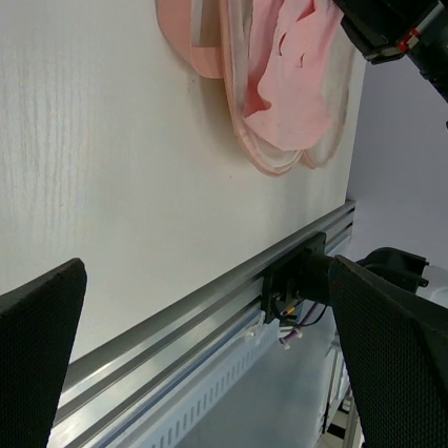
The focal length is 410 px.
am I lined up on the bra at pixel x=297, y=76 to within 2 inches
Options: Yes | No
No

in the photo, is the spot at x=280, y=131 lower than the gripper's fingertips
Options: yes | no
no

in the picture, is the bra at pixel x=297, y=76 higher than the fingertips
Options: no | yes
yes

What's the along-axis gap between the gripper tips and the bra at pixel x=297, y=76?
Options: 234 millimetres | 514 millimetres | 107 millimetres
234 millimetres

